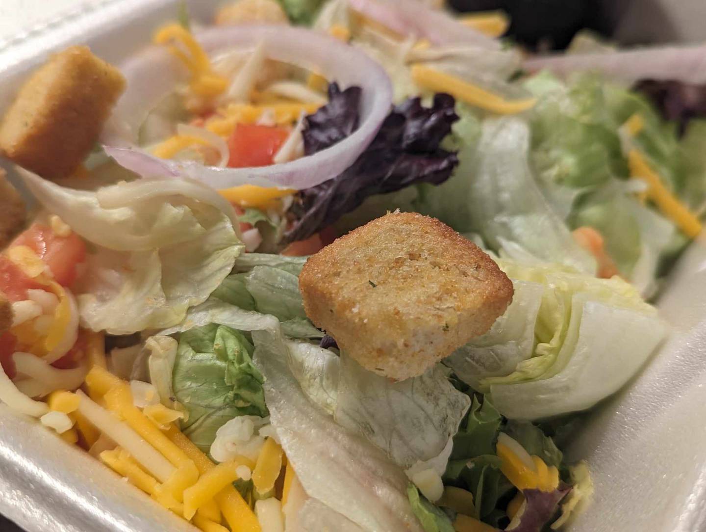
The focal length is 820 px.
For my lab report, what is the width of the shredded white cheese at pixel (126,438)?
0.1 inches
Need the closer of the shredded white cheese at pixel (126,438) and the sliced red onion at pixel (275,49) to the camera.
the shredded white cheese
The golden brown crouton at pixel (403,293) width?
0.8 inches
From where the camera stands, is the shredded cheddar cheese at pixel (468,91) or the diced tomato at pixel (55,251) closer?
the diced tomato
